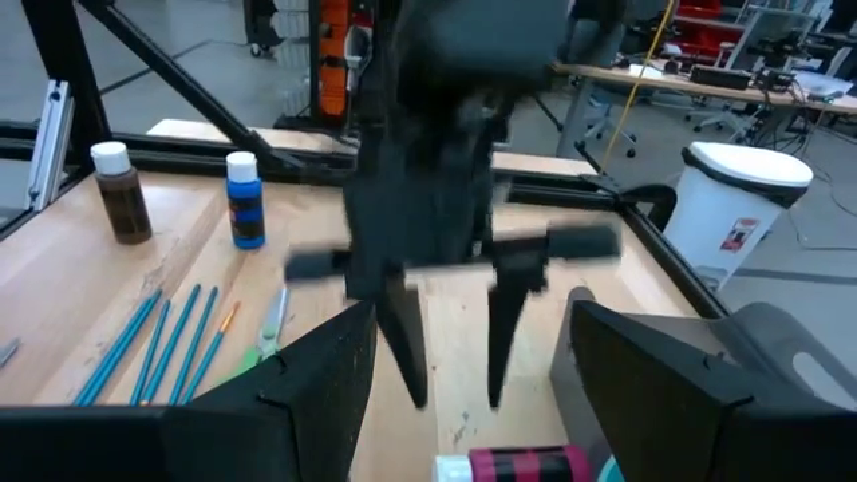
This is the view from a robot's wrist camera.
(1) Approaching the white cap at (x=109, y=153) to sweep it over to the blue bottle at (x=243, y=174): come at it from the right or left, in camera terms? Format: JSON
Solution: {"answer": "left"}
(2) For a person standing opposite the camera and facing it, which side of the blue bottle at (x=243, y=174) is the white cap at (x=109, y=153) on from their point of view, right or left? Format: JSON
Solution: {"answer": "right"}
